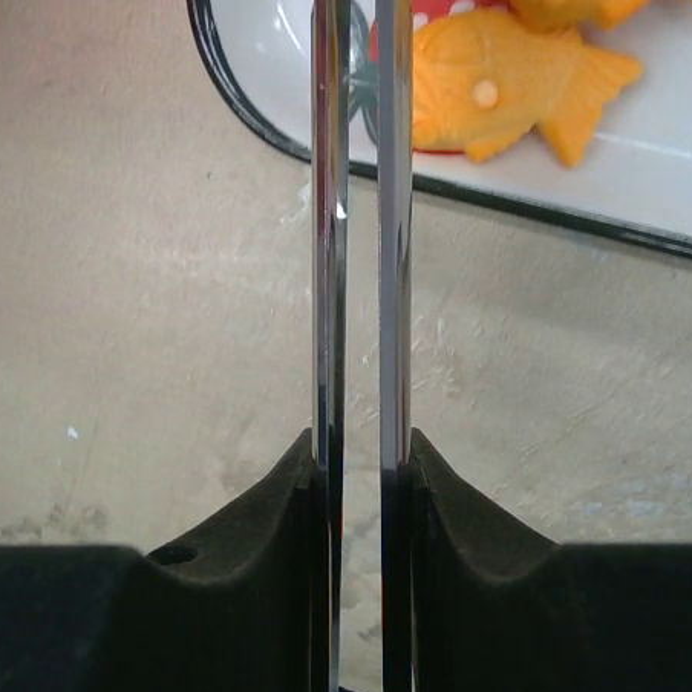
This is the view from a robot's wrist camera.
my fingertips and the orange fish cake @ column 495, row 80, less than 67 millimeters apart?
No.
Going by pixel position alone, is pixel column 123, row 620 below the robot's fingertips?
Yes.
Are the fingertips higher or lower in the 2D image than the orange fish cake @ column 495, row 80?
Lower.
